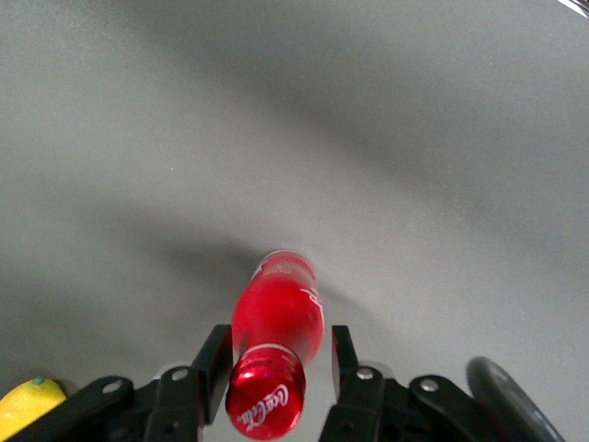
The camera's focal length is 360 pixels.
Tell me if the point at (440, 246) is nearer to the camera than 60 cm. (yes/no) -> yes
the point at (202, 356) vs the point at (510, 362), which is further away -> point at (510, 362)
Farther one, the point at (248, 311) or the point at (221, 292)? -> point at (221, 292)
So how far away from us is the point at (419, 256) in this picture in cm? -> 30.5
Find the distance between the point at (401, 365) and the camera. (Unit: cm) -> 31.0
